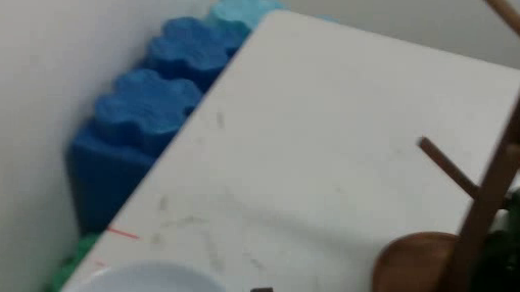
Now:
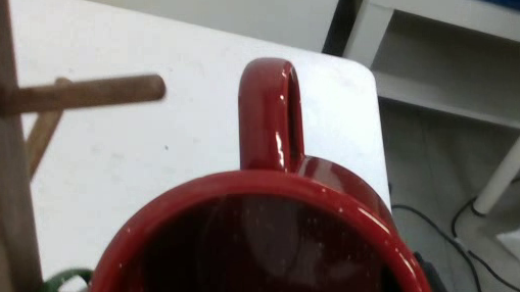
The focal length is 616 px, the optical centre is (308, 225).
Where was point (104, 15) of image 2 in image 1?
[449, 61]
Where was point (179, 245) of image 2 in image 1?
out of view
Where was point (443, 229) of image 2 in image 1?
out of view
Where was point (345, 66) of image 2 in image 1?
out of view
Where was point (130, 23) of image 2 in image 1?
[468, 67]
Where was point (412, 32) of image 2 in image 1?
out of view
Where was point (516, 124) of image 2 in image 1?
out of view
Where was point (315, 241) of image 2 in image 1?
out of view
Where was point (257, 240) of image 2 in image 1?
out of view
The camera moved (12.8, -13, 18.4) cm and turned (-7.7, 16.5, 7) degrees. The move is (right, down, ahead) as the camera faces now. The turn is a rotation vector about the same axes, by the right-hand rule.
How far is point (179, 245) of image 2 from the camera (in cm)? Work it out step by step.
Match in image 1: out of view, so can't triangulate
Estimated depth ~ 20.8 cm
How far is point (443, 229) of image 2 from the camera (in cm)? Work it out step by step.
Match in image 1: out of view, so can't triangulate
Estimated depth ~ 136.5 cm
